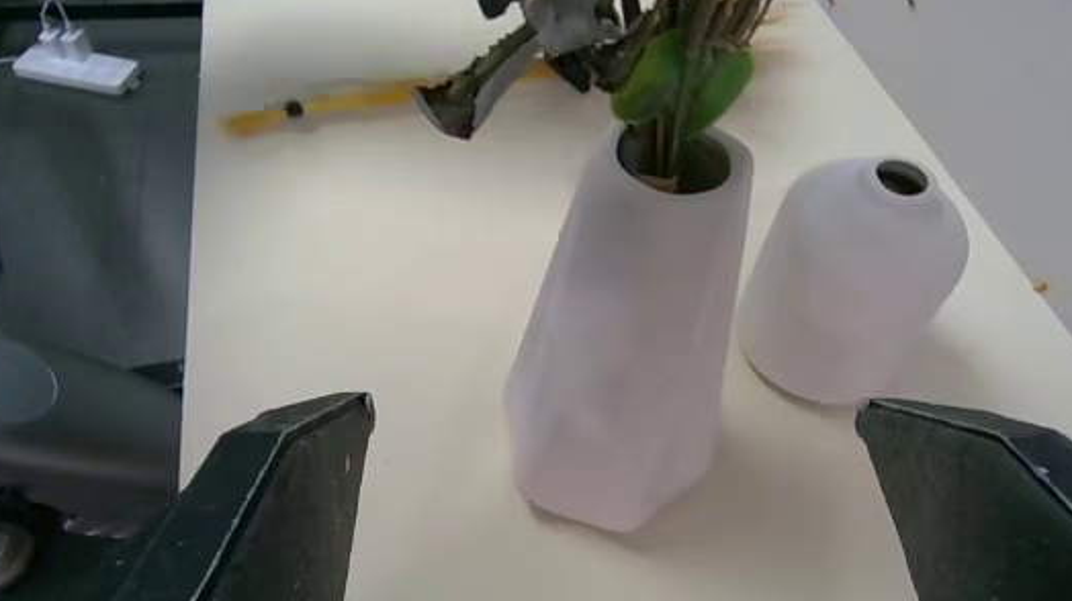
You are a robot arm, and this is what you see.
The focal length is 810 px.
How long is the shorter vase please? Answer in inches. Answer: 4.0 inches
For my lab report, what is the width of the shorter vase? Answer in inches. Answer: 2.7 inches
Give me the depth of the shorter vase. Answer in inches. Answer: 11.3 inches
